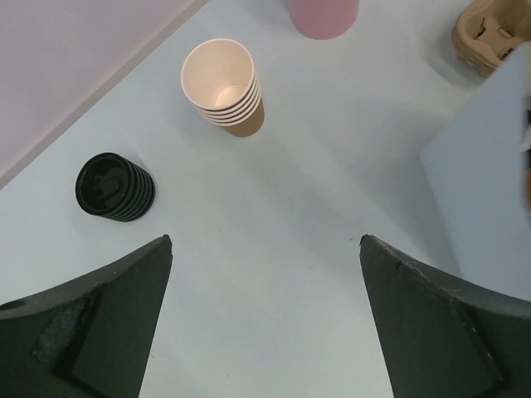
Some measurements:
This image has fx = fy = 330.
If the pink cup at (321, 20) slid steadily leftward across the picture while the paper cup at (218, 70) stayed put, would their side-to-side gap shrink at first? yes
Would the claim 'the pink cup at (321, 20) sits to the left of the paper cup at (218, 70) from the camera's view' be accurate? no
